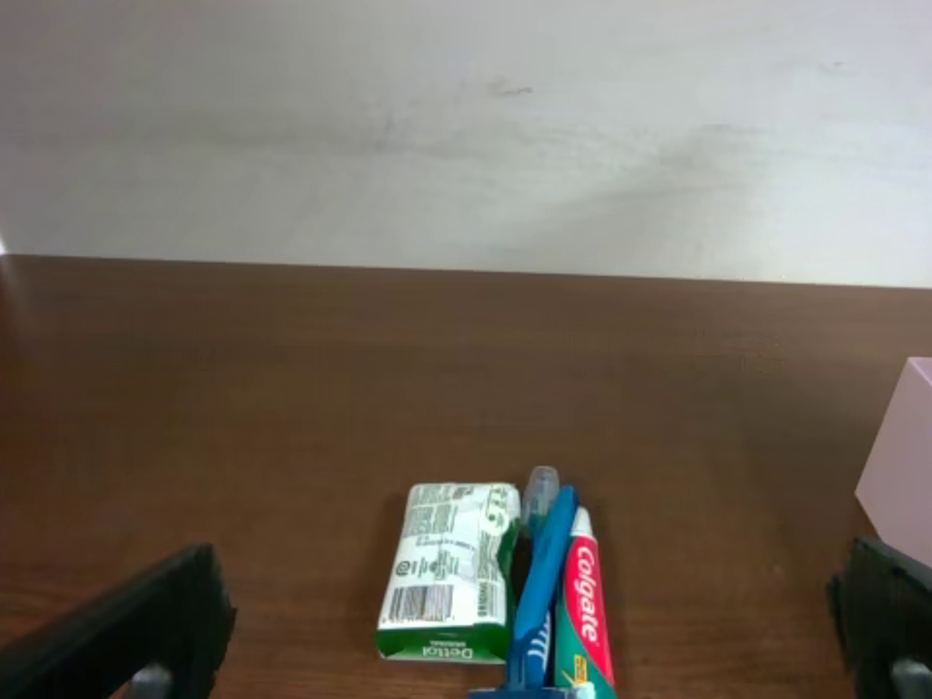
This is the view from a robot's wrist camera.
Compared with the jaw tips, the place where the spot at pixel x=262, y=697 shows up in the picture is lower.
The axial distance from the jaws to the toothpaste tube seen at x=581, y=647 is 103 mm.
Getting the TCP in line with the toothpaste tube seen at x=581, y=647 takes 17 mm to the right and 144 mm down.
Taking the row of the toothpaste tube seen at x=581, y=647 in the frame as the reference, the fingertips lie above it.
